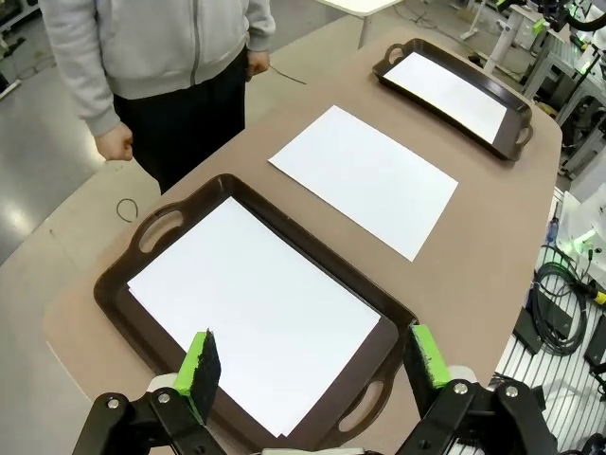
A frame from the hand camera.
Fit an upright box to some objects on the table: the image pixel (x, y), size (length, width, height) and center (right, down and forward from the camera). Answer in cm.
- dark brown tray: [380, 356], [43.7, 28.7, 2.3], [-7.0, 11.8, 44.8] cm

